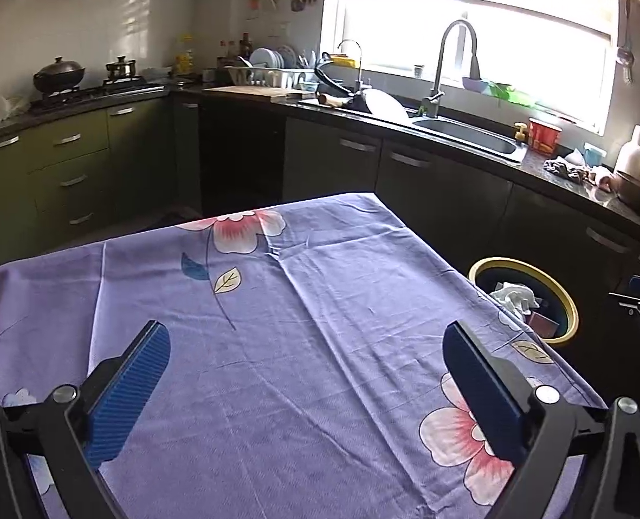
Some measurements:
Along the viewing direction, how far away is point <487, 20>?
102.7 cm
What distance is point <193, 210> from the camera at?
182.7 cm
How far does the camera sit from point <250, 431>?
24.7 cm
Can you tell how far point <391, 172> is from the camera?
96.3 cm
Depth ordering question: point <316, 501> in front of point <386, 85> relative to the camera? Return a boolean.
True
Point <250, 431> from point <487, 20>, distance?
160.0 cm
